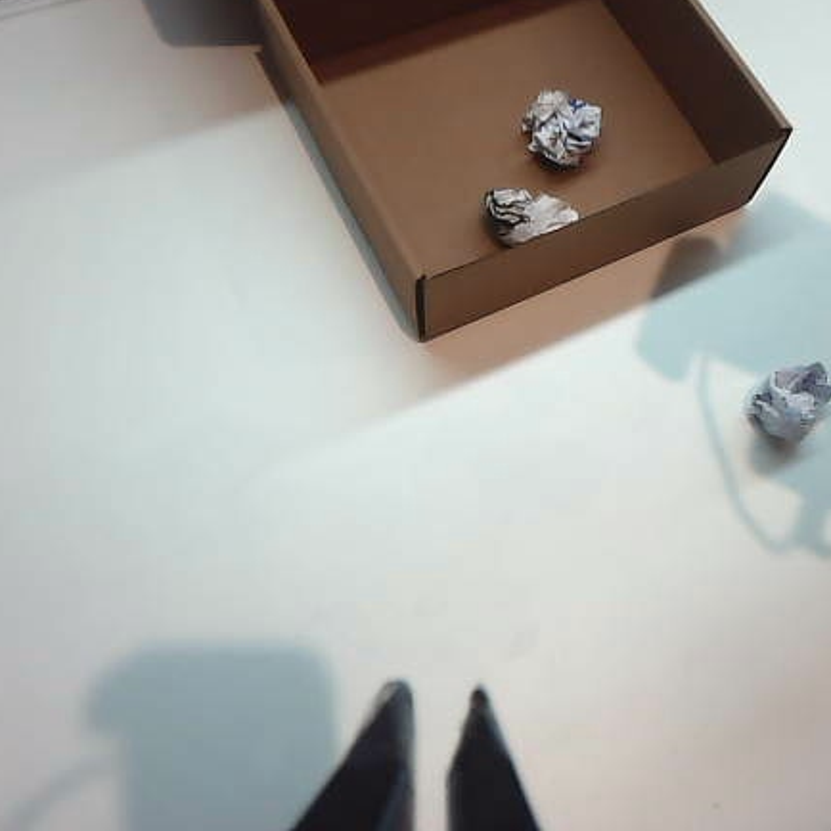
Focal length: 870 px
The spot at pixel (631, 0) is 1 inch above the work surface.
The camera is 16 inches above the work surface.
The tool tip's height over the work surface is 12 inches.
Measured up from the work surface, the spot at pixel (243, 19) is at 0 inches.
